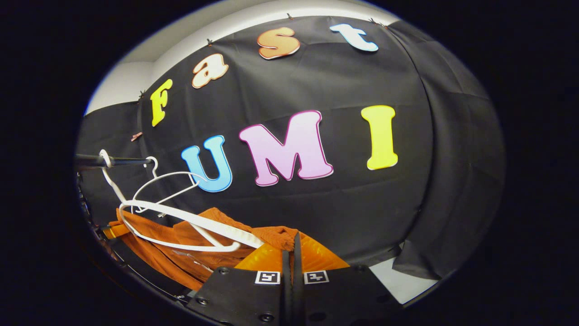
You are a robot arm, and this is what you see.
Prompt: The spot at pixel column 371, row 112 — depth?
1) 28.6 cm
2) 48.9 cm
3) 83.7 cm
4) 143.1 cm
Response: 2) 48.9 cm

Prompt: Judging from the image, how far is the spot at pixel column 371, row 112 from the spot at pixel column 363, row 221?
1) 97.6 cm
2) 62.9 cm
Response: 2) 62.9 cm

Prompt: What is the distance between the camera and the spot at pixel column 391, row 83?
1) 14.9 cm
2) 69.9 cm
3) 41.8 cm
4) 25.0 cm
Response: 3) 41.8 cm

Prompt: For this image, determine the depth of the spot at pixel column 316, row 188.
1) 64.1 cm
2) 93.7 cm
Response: 1) 64.1 cm

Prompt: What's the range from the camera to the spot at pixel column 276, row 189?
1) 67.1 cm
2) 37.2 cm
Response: 1) 67.1 cm

